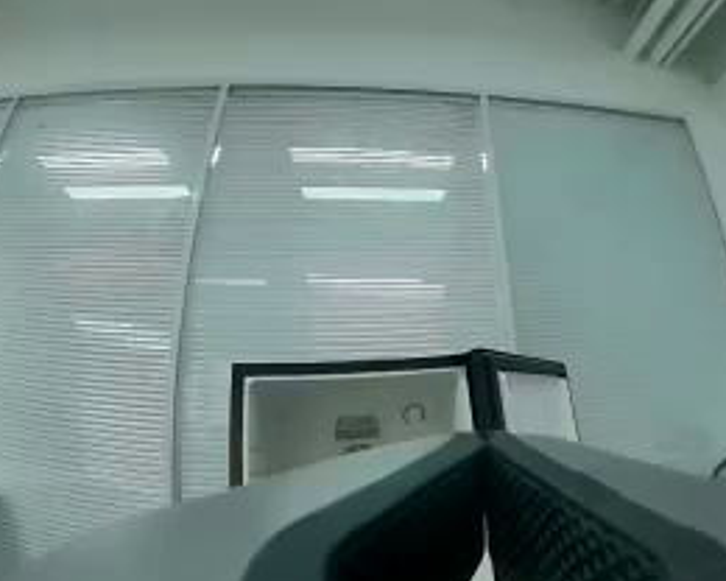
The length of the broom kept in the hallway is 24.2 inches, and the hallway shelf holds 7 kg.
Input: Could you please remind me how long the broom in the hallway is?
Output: 24.2 inches
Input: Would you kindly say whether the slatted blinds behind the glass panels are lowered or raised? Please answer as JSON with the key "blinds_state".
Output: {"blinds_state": "lowered"}
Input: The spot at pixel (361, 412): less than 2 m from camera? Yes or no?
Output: yes
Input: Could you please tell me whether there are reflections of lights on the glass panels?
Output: Yes, bright strips of light are reflected on the glass panels.
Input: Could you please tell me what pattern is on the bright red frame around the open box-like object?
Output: The frame around the box-like object is actually black, not bright red, and it looks plain.
